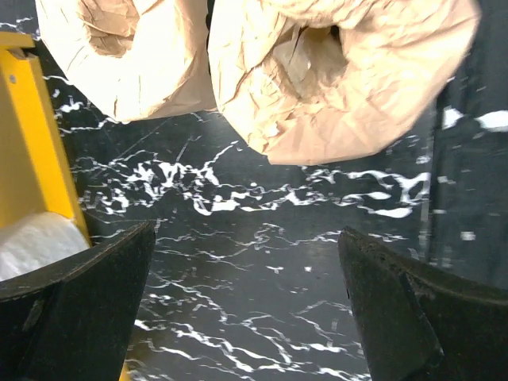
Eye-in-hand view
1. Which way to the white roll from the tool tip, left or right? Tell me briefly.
Left, judging by the image.
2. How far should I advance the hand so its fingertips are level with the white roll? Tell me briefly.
10.9 cm forward.
